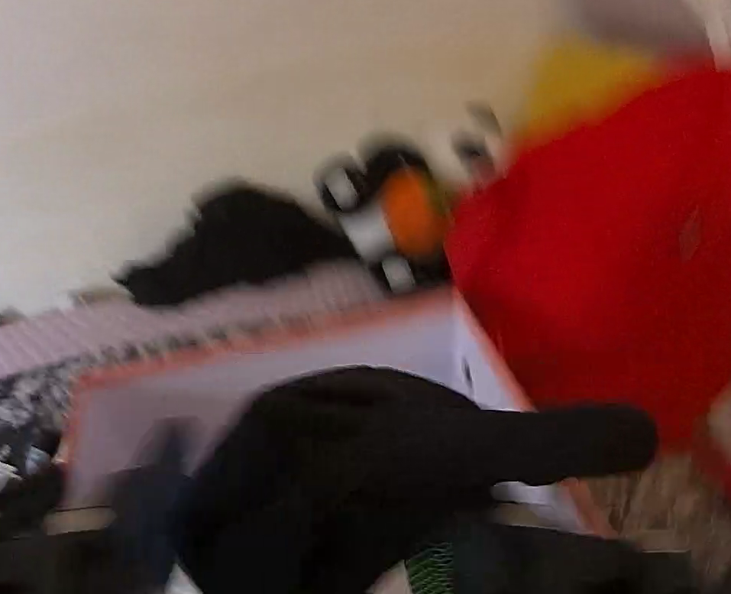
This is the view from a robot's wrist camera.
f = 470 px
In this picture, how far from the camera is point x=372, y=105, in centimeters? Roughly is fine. Estimated at 72cm.
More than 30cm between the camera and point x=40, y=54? Yes.
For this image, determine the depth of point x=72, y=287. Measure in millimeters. 760mm, roughly.
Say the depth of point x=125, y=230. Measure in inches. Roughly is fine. I'd say 29in.
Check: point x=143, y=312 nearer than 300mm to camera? No.
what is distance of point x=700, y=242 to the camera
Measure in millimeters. About 335mm from the camera.
